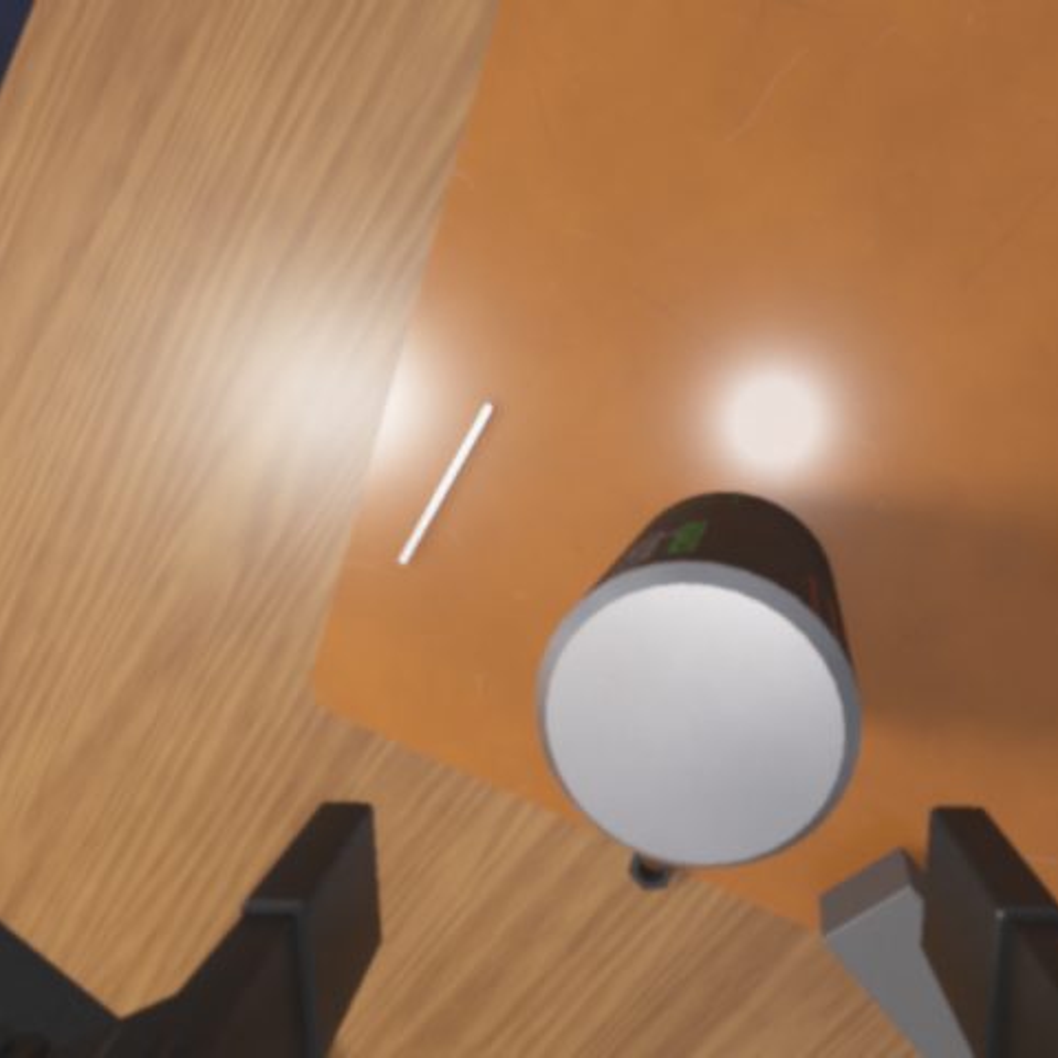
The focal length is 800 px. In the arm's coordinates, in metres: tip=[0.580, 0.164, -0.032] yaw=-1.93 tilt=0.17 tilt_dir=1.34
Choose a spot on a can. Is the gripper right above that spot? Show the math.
Can: at (706, 688)
Going straight down, the gripper lands at: (685, 743)
Error right in the image ≈ 0.005 m
Error up in the image ≈ 0.013 m
Image right, in the arm's axes = (cos(yaw), sin(yaw)) = (cos(-1.93), sin(-1.93)) = (-0.352, -0.936)
Image up, in the arm's axes = (-sin(yaw), cos(yaw)) = (0.936, -0.352)
Move = error right × image right + error up × image up = 0.005 × (-0.352, -0.936) + 0.013 × (0.936, -0.352) = (0.010, -0.009) m
New position = tip + move = (0.580, 0.164) + (0.010, -0.009) = (0.590, 0.155) m
Distance to move = √(0.010² + (-0.009)²) = 0.013 m
Lined up (within 0.02 m)? 0.013 < 0.02, so yes
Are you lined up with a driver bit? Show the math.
Driver bit: at (448, 483)
Going straight down, the gripper lands at: (685, 743)
Error right in the image ≈ -0.100 m
Error up in the image ≈ 0.042 m
Image right, in the arm's axes = (cos(yaw), sin(yaw)) = (cos(-1.93), sin(-1.93)) = (-0.352, -0.936)
Image up, in the arm's axes = (-sin(yaw), cos(yaw)) = (0.936, -0.352)
Move = error right × image right + error up × image up = -0.100 × (-0.352, -0.936) + 0.042 × (0.936, -0.352) = (0.075, 0.079) m
New position = tip + move = (0.580, 0.164) + (0.075, 0.079) = (0.655, 0.243) m
Distance to move = √(0.075² + 0.079²) = 0.109 m
Lined up (within 0.02 m)? 0.109 ≥ 0.02, so no
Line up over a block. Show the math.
Block: at (889, 951)
Going straight down, the gripper lands at: (685, 743)
Error right in the image ≈ 0.059 m
Error up in the image ≈ -0.112 m
Image right, in the arm's axes = (cos(yaw), sin(yaw)) = (cos(-1.93), sin(-1.93)) = (-0.352, -0.936)
Image up, in the arm's axes = (-sin(yaw), cos(yaw)) = (0.936, -0.352)
Move = error right × image right + error up × image up = 0.059 × (-0.352, -0.936) + (-0.112) × (0.936, -0.352) = (-0.126, -0.016) m
New position = tip + move = (0.580, 0.164) + (-0.126, -0.016) = (0.454, 0.148) m
Distance to move = √((-0.126)² + (-0.016)²) = 0.127 m
Lined up to begin with (within 0.02 m)? 0.127 ≥ 0.02, so no
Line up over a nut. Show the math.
Nut: at (649, 876)
Going straight down, the gripper lands at: (685, 743)
Error right in the image ≈ -0.027 m
Error up in the image ≈ -0.107 m
Image right, in the arm's axes = (cos(yaw), sin(yaw)) = (cos(-1.93), sin(-1.93)) = (-0.352, -0.936)
Image up, in the arm's axes = (-sin(yaw), cos(yaw)) = (0.936, -0.352)
Move = error right × image right + error up × image up = -0.027 × (-0.352, -0.936) + (-0.107) × (0.936, -0.352) = (-0.091, 0.063) m
New position = tip + move = (0.580, 0.164) + (-0.091, 0.063) = (0.489, 0.227) m
Distance to move = √((-0.091)² + 0.063²) = 0.111 m
Lined up to begin with (within 0.02 m)? 0.111 ≥ 0.02, so no
